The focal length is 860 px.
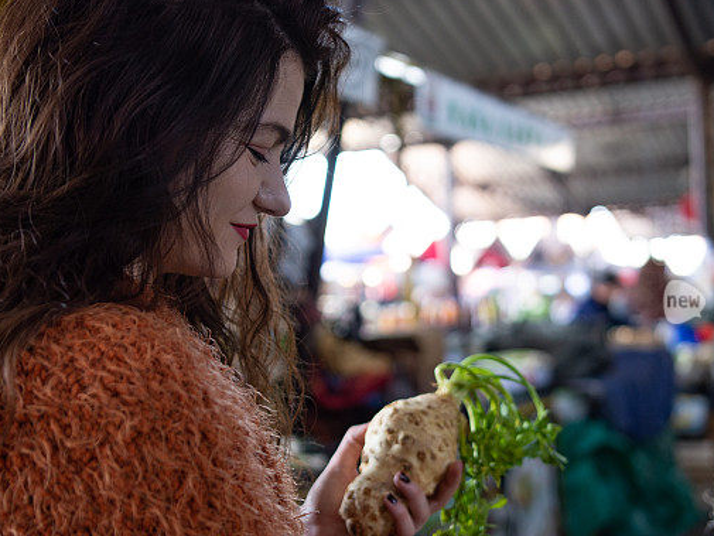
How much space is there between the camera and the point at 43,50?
1.13 metres

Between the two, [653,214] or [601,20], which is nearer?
[601,20]

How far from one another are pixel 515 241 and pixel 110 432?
22.1 m

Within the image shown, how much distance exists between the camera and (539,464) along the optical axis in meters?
5.22

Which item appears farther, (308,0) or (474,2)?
(474,2)

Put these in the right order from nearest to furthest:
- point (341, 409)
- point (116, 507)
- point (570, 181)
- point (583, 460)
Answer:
point (116, 507), point (341, 409), point (583, 460), point (570, 181)

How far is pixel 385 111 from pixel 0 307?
8.25 m

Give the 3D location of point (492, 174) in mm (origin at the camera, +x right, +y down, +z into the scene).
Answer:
(3444, -2361, 21591)

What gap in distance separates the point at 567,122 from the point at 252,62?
14472mm

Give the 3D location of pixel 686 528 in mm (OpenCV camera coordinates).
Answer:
(2495, 1970, 6268)

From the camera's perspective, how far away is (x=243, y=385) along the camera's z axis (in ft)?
4.81

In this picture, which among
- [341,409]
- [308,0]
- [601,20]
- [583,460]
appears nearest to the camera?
[308,0]

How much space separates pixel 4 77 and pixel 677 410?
770 centimetres

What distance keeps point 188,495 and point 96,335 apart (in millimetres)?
205

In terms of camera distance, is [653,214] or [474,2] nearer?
[474,2]

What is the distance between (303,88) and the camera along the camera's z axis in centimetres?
133

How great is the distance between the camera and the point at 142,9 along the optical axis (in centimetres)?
111

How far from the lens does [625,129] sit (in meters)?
17.4

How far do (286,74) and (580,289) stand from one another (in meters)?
15.1

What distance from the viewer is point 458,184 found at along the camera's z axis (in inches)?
852

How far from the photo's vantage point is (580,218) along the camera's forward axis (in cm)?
2014

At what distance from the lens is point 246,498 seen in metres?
0.96

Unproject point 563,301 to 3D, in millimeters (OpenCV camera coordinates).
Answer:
(3761, 616, 15364)
